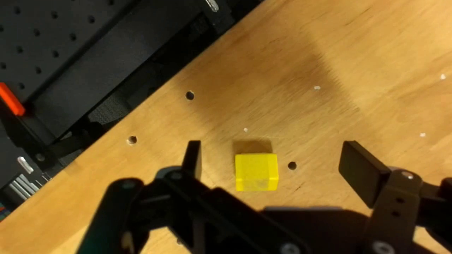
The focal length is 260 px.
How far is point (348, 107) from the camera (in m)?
0.26
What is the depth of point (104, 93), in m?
0.28
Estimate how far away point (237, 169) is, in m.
0.24
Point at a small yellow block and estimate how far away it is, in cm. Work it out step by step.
Pixel: (256, 165)
Edges: (235, 172), (278, 171)
Span in the image = √((278 - 235)² + (172 - 171)²) = 43 px
Actual span ≈ 4.0 cm
Distance from the camera = focal length · actual span / span in the image = 260 · 4.0 / 43 = 24.2 cm
